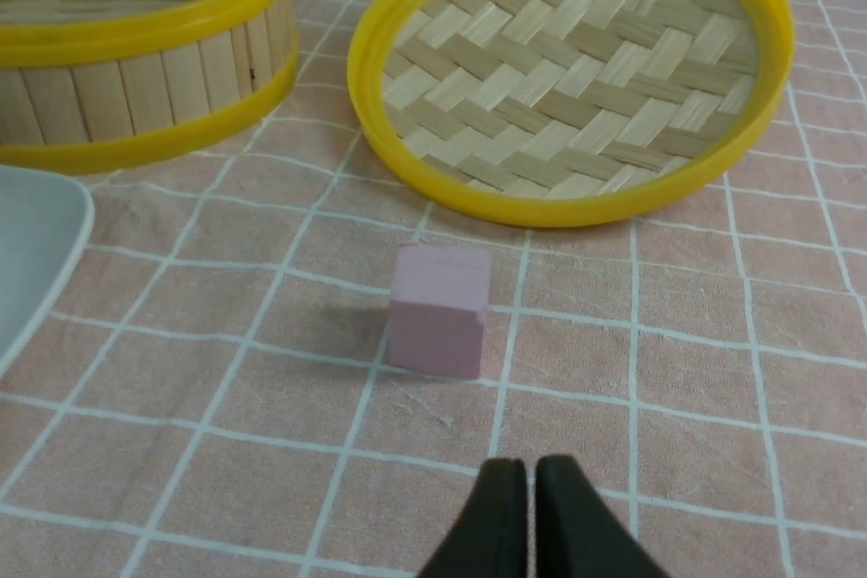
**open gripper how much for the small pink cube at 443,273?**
3.3 cm

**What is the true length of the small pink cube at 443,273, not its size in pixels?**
4.7 cm

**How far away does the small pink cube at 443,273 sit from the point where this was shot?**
27.7 cm

